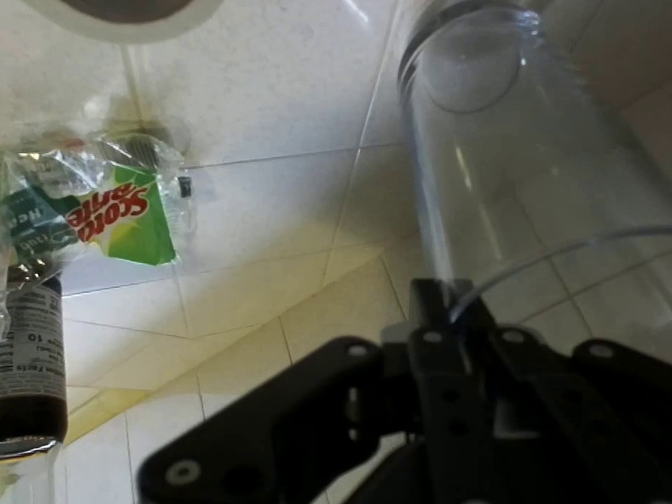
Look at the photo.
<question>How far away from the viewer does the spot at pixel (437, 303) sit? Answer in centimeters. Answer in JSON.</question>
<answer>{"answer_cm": 15.0}</answer>
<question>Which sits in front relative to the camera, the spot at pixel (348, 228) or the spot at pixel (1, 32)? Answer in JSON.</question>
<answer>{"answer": "spot at pixel (1, 32)"}</answer>
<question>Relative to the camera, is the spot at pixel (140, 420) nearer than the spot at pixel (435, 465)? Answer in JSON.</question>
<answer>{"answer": false}</answer>
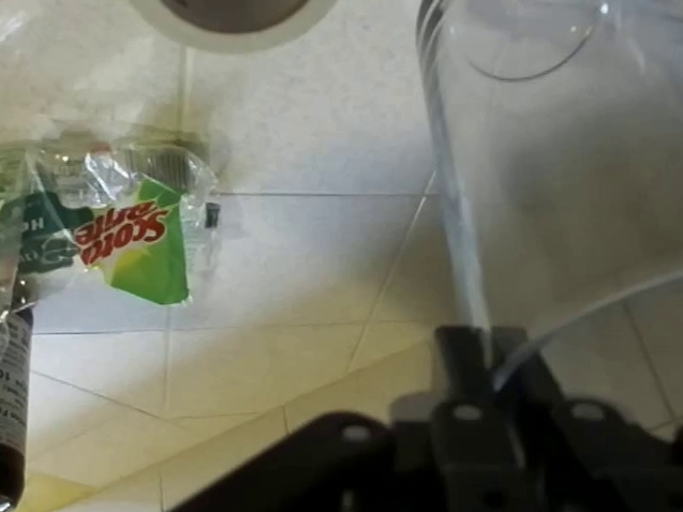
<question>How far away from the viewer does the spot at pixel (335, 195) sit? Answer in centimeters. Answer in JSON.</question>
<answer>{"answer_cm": 34.4}</answer>
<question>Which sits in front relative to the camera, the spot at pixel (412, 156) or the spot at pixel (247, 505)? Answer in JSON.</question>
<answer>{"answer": "spot at pixel (247, 505)"}</answer>
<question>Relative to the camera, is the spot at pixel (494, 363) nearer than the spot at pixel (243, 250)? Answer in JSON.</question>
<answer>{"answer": true}</answer>
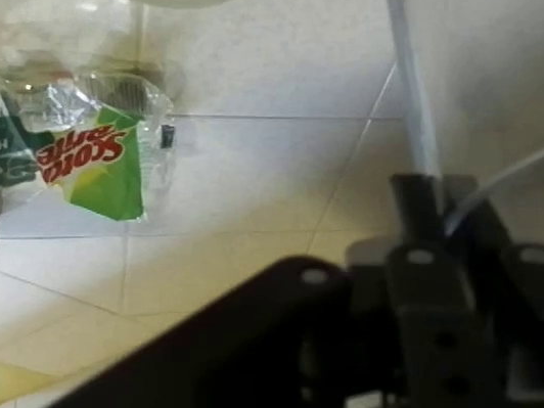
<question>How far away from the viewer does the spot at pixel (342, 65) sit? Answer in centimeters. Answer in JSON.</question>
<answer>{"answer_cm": 31.8}</answer>
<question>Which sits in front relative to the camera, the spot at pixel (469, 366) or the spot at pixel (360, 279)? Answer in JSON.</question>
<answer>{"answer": "spot at pixel (469, 366)"}</answer>
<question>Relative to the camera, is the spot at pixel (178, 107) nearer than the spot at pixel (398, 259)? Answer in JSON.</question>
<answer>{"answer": false}</answer>
